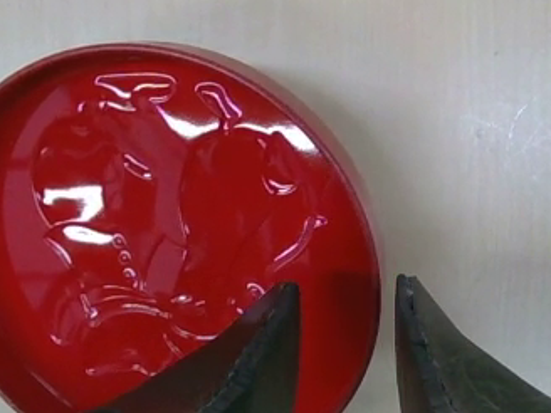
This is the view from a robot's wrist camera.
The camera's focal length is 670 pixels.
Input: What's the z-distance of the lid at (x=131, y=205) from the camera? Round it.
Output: roughly 17 cm
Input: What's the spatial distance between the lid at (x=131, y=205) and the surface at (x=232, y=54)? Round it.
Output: roughly 5 cm
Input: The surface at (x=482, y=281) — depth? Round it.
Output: roughly 18 cm
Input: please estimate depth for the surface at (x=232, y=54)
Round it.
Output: roughly 19 cm
